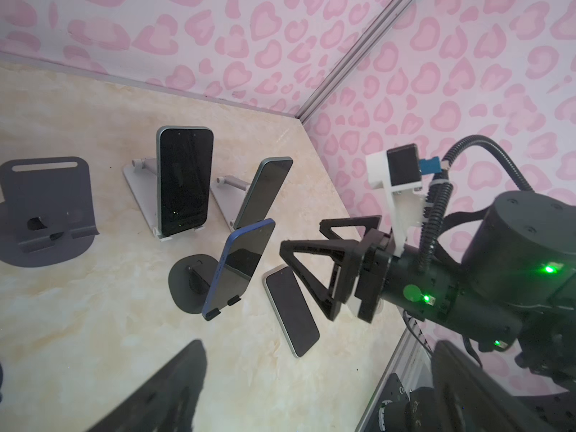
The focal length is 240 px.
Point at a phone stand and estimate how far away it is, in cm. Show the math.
Position in the image: (141, 170)
Opposite edges: (138, 159), (153, 234)
Size in the image = sqrt((153 - 138)**2 + (234 - 159)**2) = 76 px
Physical size ~ 11.0 cm
Distance from the camera = focal length * physical size / size in the image = 240 * 11.0 / 76 = 34.7 cm
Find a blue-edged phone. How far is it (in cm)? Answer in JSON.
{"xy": [246, 242], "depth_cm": 27.8}
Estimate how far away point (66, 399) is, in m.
0.24
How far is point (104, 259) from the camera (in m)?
0.30
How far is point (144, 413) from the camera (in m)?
0.06
